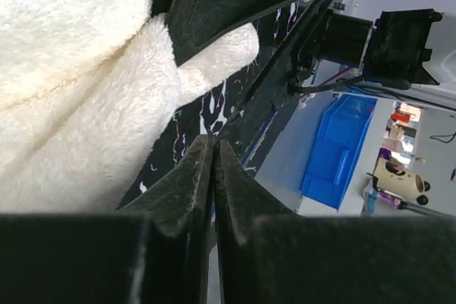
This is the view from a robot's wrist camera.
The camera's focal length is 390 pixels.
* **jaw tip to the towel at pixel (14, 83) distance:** 7.1 centimetres.
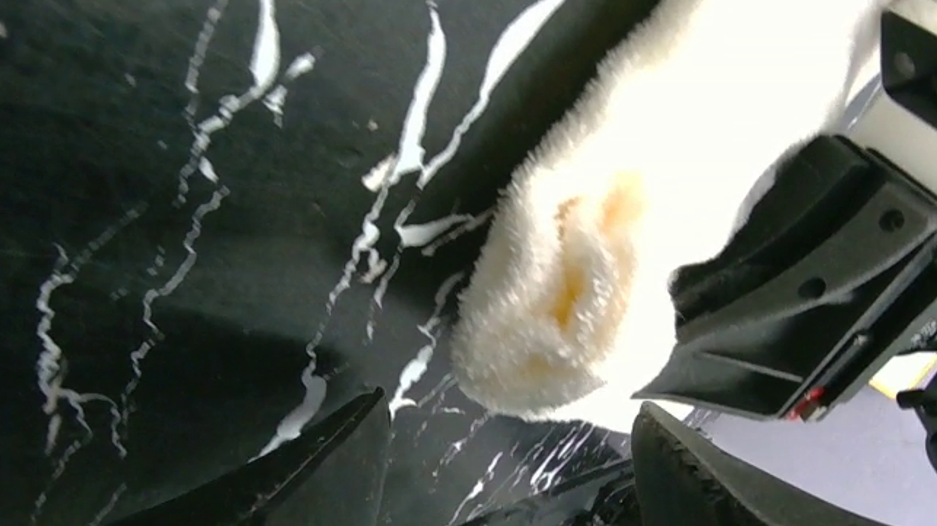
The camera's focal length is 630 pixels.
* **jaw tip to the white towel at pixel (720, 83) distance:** 9.3 centimetres.
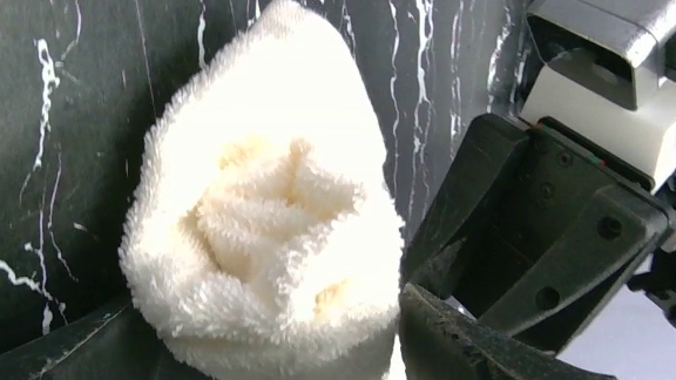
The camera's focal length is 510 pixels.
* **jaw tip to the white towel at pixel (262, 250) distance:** 3.3 centimetres.
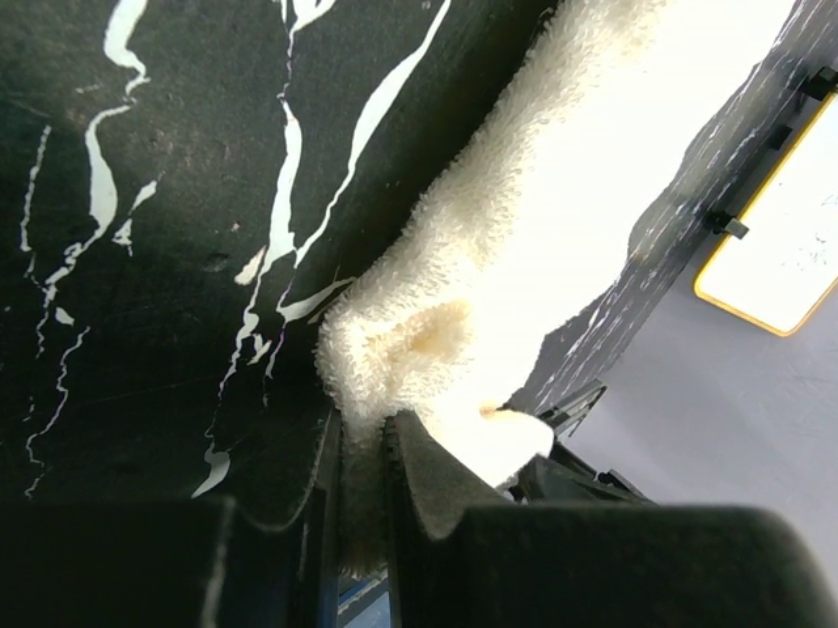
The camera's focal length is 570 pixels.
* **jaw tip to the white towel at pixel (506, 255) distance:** 5.3 centimetres.
